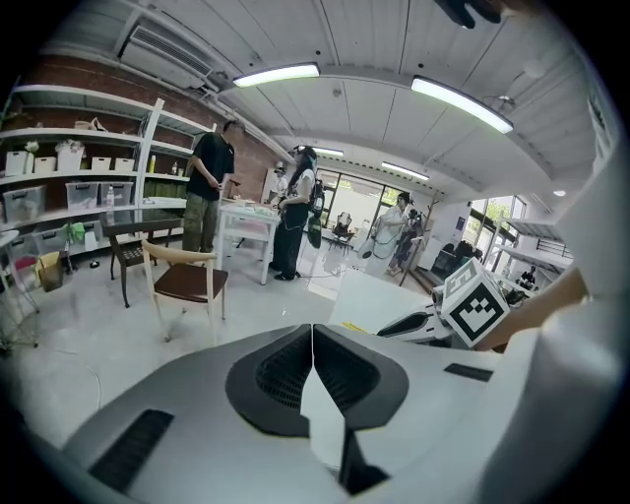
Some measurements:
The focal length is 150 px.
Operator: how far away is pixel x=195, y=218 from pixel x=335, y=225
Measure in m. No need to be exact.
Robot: 4.1 m
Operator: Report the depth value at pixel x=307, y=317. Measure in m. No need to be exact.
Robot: 1.4 m
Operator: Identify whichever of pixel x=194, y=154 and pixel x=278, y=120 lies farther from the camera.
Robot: pixel x=278, y=120
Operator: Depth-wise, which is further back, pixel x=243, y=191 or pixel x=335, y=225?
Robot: pixel x=335, y=225
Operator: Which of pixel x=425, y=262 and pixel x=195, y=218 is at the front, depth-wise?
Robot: pixel x=195, y=218
